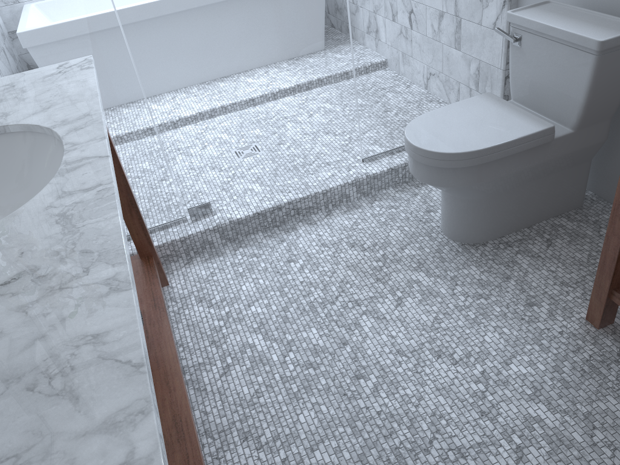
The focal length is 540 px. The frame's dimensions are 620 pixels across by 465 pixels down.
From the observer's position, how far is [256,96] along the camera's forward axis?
4.55 m

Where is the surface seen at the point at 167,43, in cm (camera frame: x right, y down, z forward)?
(-124, -164, 466)

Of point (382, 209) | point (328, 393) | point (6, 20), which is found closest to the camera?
point (328, 393)

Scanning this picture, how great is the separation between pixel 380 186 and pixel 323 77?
2614mm

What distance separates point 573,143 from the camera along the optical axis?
6.15ft

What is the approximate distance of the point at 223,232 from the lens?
2.25 meters

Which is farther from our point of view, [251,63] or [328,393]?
[251,63]

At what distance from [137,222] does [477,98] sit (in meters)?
1.34

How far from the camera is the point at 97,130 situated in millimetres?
1221

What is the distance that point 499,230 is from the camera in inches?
80.7

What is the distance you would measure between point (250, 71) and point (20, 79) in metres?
3.44

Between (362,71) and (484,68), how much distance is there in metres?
1.07

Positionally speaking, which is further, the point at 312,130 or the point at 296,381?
the point at 312,130

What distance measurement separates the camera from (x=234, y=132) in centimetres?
434

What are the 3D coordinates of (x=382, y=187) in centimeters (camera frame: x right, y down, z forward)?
(33, -20, 243)

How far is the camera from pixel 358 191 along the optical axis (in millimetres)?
2389

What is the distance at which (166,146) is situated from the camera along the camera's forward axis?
4350 mm

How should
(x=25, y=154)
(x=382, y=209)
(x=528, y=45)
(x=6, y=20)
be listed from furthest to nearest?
(x=6, y=20)
(x=382, y=209)
(x=528, y=45)
(x=25, y=154)

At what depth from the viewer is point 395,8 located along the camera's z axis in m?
4.81

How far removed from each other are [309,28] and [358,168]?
10.00ft

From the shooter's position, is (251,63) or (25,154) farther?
(251,63)

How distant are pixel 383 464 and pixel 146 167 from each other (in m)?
3.40

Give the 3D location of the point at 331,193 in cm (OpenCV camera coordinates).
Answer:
(9, -17, 234)
